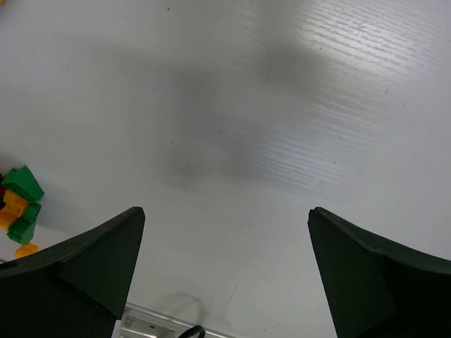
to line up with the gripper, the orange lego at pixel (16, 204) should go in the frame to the right.
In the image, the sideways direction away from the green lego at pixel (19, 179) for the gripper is right.
